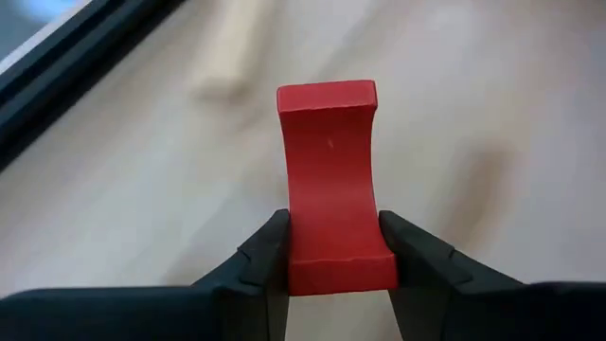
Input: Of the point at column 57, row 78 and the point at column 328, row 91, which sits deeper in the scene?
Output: point at column 57, row 78
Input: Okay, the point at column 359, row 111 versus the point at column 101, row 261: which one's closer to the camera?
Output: point at column 359, row 111
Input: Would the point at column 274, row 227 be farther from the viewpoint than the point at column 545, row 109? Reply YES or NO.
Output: NO
